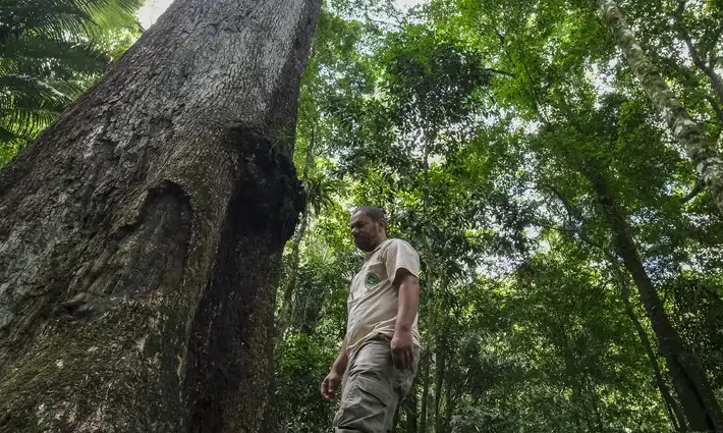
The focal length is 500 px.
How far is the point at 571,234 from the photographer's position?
997 centimetres

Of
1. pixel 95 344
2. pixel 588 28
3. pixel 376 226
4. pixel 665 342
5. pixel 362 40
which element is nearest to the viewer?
pixel 95 344

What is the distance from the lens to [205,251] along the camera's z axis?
7.99ft

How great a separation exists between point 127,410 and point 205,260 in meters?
0.82

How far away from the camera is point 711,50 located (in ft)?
28.9

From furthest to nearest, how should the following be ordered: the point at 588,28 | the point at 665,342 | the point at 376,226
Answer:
the point at 588,28
the point at 665,342
the point at 376,226

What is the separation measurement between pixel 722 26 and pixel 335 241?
783cm

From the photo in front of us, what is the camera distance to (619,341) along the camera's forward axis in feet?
34.2

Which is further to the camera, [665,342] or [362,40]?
[362,40]

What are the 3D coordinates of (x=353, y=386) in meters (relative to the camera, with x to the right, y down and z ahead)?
(-0.03, 0.80, 2.29)

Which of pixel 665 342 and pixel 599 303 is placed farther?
pixel 599 303

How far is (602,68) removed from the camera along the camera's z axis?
34.5 ft

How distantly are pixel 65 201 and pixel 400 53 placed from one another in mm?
6432

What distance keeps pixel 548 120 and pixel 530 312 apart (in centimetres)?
395

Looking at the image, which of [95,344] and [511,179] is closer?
[95,344]

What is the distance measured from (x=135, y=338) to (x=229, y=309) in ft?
3.98

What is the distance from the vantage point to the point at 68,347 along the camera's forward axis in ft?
6.08

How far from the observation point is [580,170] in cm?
944

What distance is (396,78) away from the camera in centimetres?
795

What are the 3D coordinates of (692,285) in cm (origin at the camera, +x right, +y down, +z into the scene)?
(682, 142, 946)

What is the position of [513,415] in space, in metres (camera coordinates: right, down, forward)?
(2.24, 2.91, 6.87)

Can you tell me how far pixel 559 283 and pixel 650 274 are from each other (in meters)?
1.91

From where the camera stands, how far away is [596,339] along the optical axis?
9849mm
